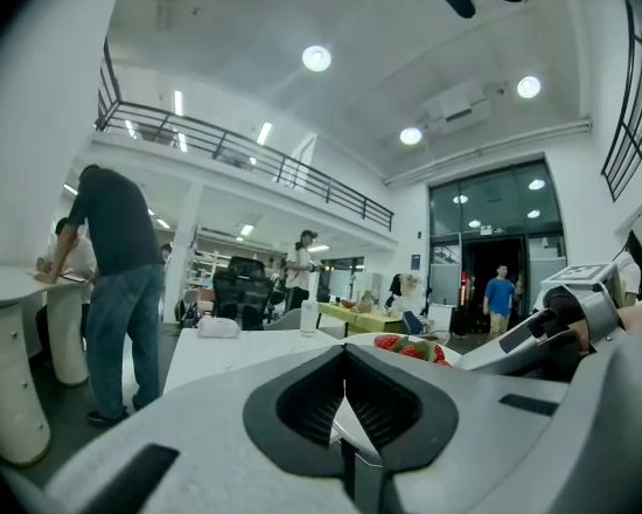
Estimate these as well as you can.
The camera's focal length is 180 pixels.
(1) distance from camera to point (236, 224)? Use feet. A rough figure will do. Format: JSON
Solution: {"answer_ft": 15}
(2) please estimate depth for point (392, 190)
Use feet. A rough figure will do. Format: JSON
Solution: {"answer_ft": 20}
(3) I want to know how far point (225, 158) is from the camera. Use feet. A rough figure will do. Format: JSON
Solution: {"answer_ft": 10}
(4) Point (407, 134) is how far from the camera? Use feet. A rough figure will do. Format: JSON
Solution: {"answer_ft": 12}
